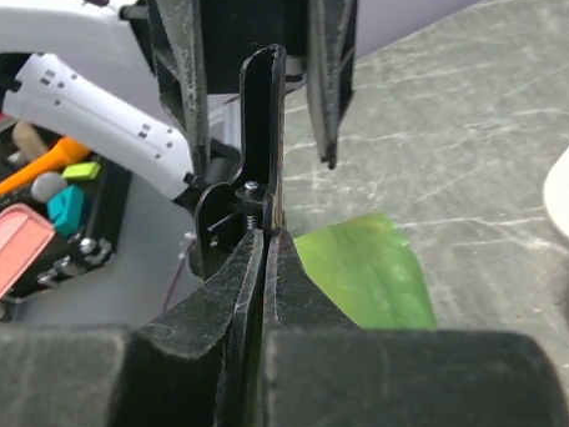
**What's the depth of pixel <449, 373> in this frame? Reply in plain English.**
About 3.3 cm from the camera.

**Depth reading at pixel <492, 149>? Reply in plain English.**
It's 54.8 cm away.

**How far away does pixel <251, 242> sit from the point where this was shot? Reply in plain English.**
I'd estimate 13.2 cm.

